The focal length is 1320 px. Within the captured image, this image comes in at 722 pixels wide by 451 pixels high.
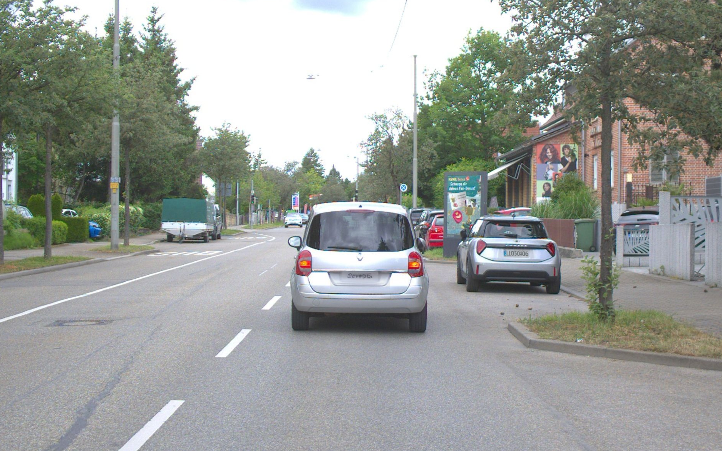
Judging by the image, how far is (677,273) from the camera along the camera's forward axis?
91.8 ft

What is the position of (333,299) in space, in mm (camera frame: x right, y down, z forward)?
(-312, 837, 15081)

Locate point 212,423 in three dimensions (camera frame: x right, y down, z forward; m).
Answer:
(-1.07, 1.42, 9.51)

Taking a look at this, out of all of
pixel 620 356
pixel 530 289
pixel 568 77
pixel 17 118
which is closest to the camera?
pixel 620 356

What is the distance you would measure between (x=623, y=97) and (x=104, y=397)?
733 centimetres

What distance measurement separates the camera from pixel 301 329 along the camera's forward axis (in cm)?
1661

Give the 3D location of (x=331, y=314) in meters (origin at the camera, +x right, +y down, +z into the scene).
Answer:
(-0.33, 1.01, 15.10)

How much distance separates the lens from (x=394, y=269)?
1510 cm

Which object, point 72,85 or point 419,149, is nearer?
point 72,85

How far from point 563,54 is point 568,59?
1471mm

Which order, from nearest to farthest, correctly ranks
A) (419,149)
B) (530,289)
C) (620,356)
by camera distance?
1. (620,356)
2. (530,289)
3. (419,149)

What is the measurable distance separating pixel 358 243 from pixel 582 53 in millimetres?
3297

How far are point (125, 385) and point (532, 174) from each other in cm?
5748

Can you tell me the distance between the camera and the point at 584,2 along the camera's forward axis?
14.5 m

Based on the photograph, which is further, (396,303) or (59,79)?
(59,79)

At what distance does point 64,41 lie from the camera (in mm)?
30165

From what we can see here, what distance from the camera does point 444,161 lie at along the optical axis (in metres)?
79.8

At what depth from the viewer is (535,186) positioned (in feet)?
219

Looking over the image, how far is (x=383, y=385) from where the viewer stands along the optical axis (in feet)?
38.2

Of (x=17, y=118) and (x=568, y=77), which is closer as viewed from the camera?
(x=568, y=77)

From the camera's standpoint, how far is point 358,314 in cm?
1504

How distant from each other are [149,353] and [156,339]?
1504 millimetres

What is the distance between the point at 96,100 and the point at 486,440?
92.8 feet
